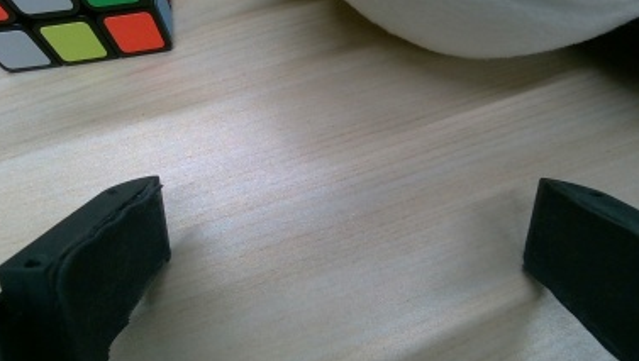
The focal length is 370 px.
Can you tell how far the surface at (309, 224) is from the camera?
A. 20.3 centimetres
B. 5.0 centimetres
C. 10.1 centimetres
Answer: C
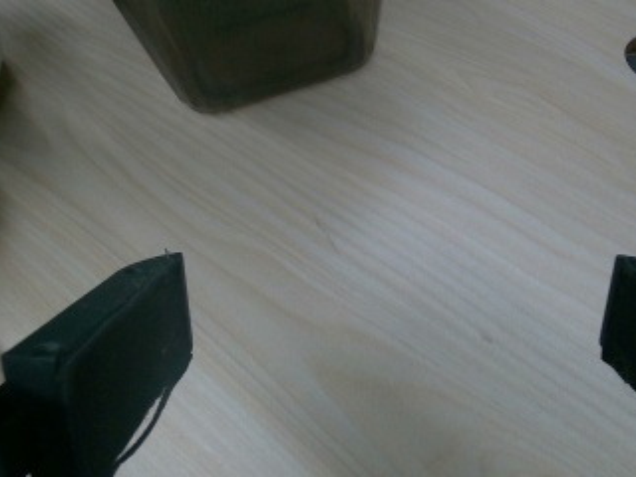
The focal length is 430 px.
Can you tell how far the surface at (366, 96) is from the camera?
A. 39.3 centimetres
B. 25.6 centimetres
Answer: B
